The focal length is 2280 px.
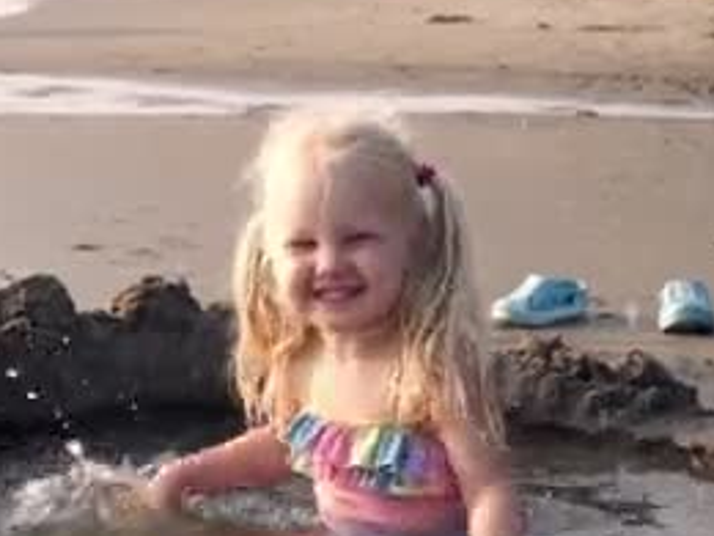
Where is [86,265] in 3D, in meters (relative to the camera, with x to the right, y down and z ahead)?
(-0.72, -0.01, 6.04)

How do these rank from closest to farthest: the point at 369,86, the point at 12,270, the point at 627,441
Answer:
the point at 627,441 < the point at 12,270 < the point at 369,86

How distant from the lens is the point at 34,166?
24.2 ft

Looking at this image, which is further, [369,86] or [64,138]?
[369,86]

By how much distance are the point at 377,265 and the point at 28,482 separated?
36.5 inches

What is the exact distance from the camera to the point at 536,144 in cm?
802

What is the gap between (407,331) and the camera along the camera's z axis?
4.16 m

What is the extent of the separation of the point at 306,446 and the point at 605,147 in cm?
386

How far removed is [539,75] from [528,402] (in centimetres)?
561

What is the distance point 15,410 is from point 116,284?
3.48 feet

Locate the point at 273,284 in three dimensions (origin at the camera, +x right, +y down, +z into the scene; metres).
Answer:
(-0.16, 0.03, 4.30)

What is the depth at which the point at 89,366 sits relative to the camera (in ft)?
16.3

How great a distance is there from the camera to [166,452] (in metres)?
4.91

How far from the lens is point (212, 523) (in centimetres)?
433

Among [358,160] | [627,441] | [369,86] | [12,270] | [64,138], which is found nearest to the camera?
[358,160]

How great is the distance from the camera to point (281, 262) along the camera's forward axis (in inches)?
163

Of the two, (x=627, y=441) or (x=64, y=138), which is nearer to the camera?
(x=627, y=441)

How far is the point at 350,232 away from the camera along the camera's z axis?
407 cm

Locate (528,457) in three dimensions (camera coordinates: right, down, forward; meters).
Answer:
(0.36, 0.40, 4.80)

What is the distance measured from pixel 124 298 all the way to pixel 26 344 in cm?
30

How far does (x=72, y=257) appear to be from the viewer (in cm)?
612

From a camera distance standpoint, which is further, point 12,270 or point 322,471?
point 12,270

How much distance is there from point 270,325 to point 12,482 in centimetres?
62
